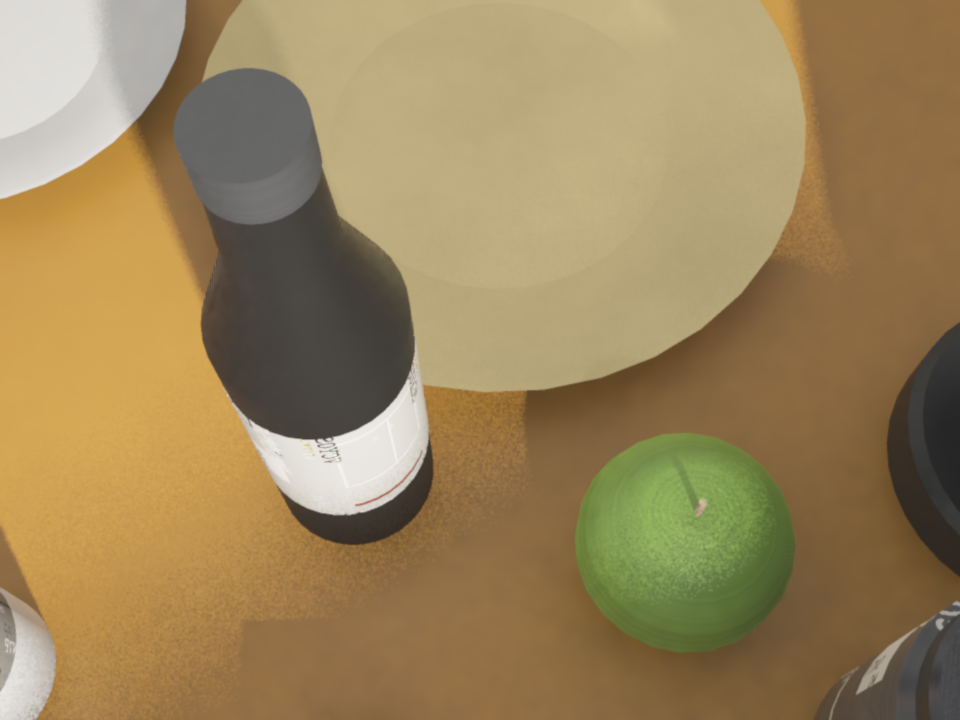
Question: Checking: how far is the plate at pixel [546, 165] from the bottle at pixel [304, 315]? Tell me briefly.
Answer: roughly 23.8 cm

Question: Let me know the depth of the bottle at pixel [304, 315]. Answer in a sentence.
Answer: I'd say 31.2 cm.

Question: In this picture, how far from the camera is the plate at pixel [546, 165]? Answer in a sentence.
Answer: I'd estimate 52.6 cm.

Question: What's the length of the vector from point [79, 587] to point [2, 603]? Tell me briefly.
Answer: 5.1 cm or so.

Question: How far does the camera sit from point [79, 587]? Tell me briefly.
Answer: 45.8 cm, roughly.

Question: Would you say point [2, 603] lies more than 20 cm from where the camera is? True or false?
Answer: True.

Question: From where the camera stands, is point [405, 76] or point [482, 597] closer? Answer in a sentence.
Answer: Pretty sure it's point [482, 597].

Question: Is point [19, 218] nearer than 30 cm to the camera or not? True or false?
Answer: False.

